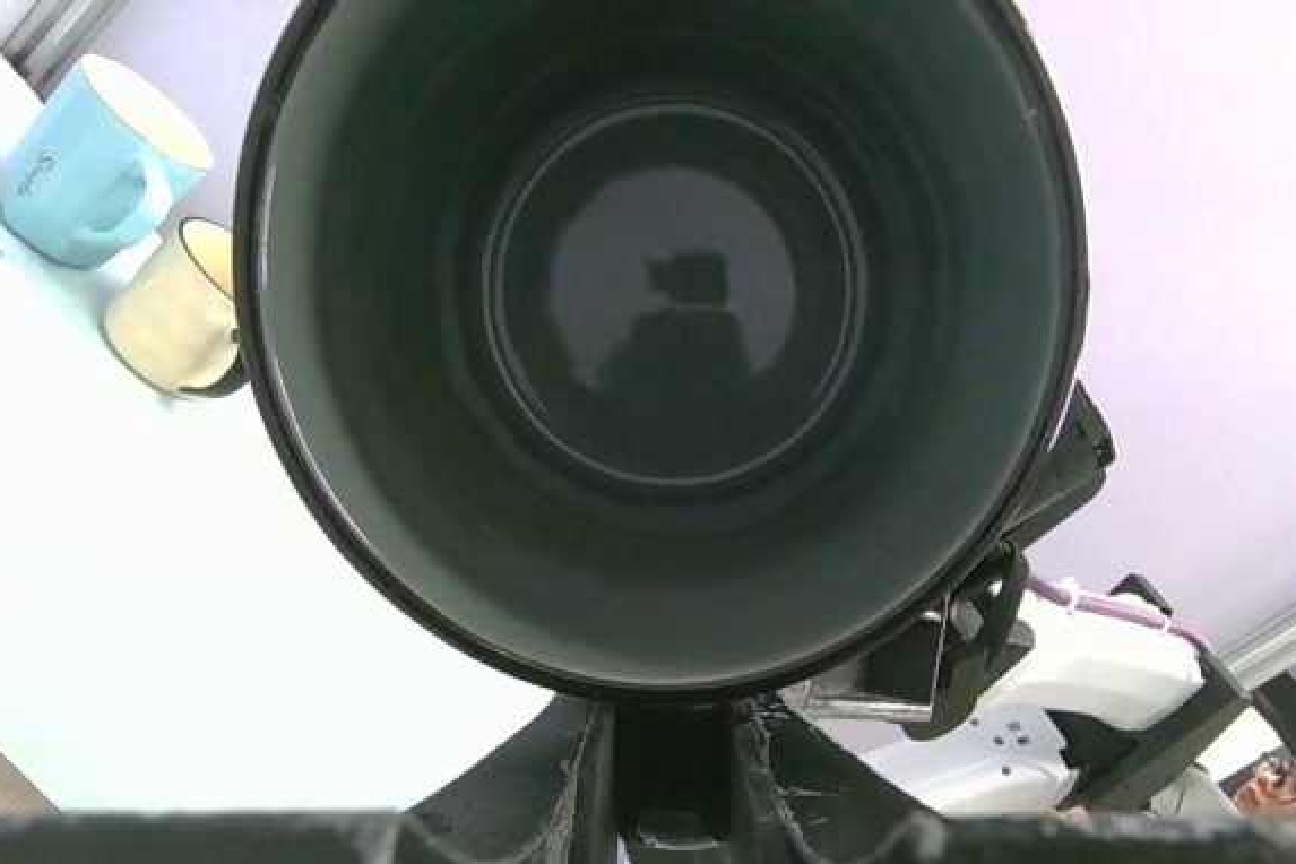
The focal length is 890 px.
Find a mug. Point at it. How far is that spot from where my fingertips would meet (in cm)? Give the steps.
Where the fingertips would meet: at (673, 655), depth ≈ 14.9 cm
Mug: at (111, 152), depth ≈ 52.0 cm
Ahead = object depth - fingertip depth = 52.0 - 14.9 = 37.1 cm
Right of the fingertips ≈ -33.9 cm
Down from the fingertips ≈ -25.4 cm
Straight-line distance = √(ahead² + right² + down²) = √(37.1² + (-33.9)² + (-25.4)²) = 56.3 cm
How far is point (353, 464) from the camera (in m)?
0.100
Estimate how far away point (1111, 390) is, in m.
0.729
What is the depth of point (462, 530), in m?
0.110
